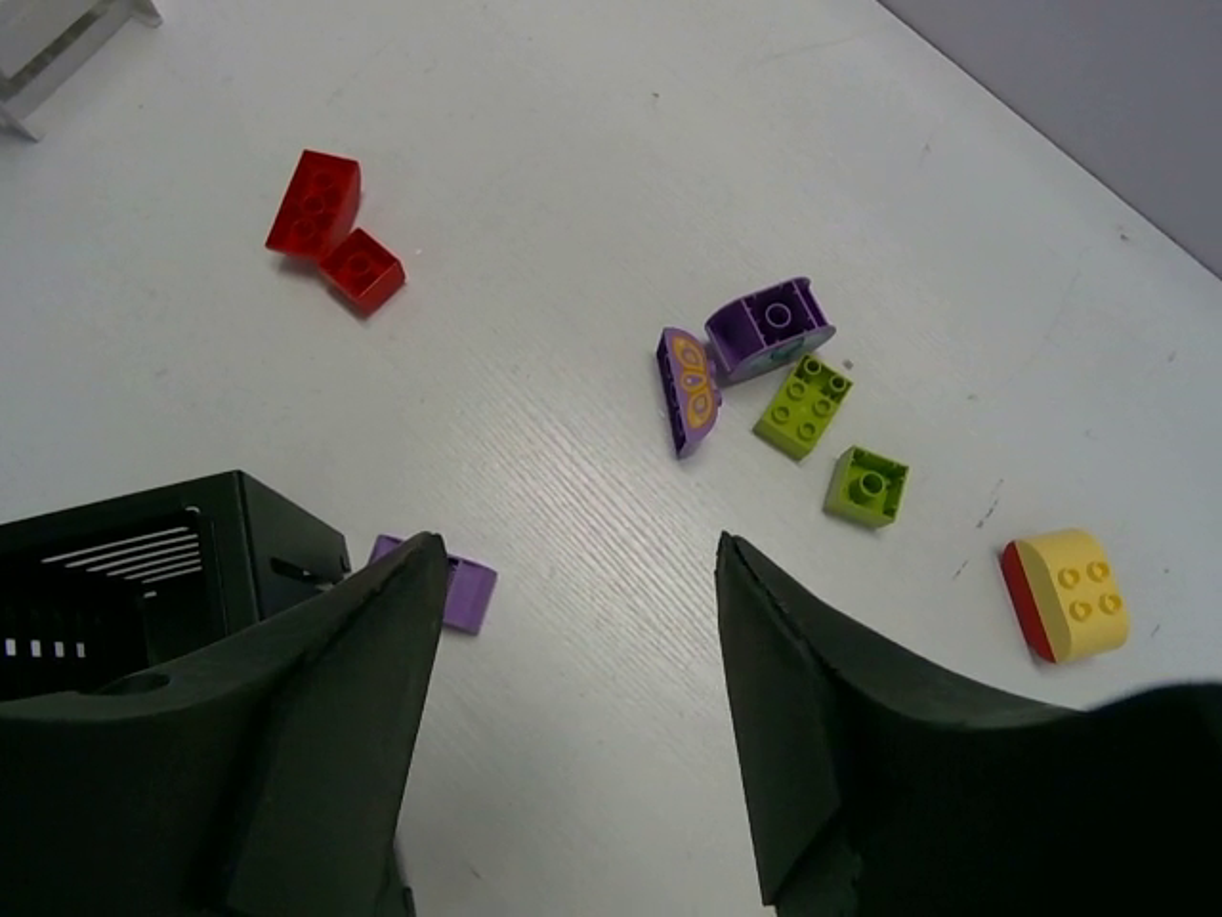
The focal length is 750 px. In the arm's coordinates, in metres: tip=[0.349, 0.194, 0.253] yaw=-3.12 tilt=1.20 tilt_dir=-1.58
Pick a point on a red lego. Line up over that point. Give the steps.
Red lego: pixel (316, 218)
Going straight down, the gripper lands at: (563, 649)
Error right in the image ≈ -0.141 m
Error up in the image ≈ 0.224 m
Image right, in the arm's axes = (cos(yaw), sin(yaw)) = (cos(-3.12), sin(-3.12)) = (-1.000, -0.022)
Image up, in the arm's axes = (-sin(yaw), cos(yaw)) = (0.022, -1.000)
Move = error right × image right + error up × image up = -0.141 × (-1.000, -0.022) + 0.224 × (0.022, -1.000) = (0.146, -0.221) m
Goal = tip + move = (0.349, 0.194) + (0.146, -0.221) = (0.495, -0.027) m
Length of the move = √(0.146² + (-0.221)²) = 0.265 m
Lined up before the move (within 0.02 m)? 0.265 ≥ 0.02, so no
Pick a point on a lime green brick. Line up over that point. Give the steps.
Lime green brick: pixel (812, 392)
Going straight down, the gripper lands at: (563, 649)
Error right in the image ≈ 0.129 m
Error up in the image ≈ 0.133 m
Image right, in the arm's axes = (cos(yaw), sin(yaw)) = (cos(-3.12), sin(-3.12)) = (-1.000, -0.022)
Image up, in the arm's axes = (-sin(yaw), cos(yaw)) = (0.022, -1.000)
Move = error right × image right + error up × image up = 0.129 × (-1.000, -0.022) + 0.133 × (0.022, -1.000) = (-0.126, -0.136) m
Goal = tip + move = (0.349, 0.194) + (-0.126, -0.136) = (0.223, 0.058) m
Length of the move = √((-0.126)² + (-0.136)²) = 0.185 m
Lined up before the move (within 0.02 m)? 0.185 ≥ 0.02, so no
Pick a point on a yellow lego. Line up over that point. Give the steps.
Yellow lego: pixel (1066, 572)
Going straight down, the gripper lands at: (563, 649)
Error right in the image ≈ 0.242 m
Error up in the image ≈ 0.035 m
Image right, in the arm's axes = (cos(yaw), sin(yaw)) = (cos(-3.12), sin(-3.12)) = (-1.000, -0.022)
Image up, in the arm's axes = (-sin(yaw), cos(yaw)) = (0.022, -1.000)
Move = error right × image right + error up × image up = 0.242 × (-1.000, -0.022) + 0.035 × (0.022, -1.000) = (-0.241, -0.040) m
Goal = tip + move = (0.349, 0.194) + (-0.241, -0.040) = (0.108, 0.154) m
Length of the move = √((-0.241)² + (-0.040)²) = 0.244 m
Lined up before the move (within 0.02 m)? 0.244 ≥ 0.02, so no
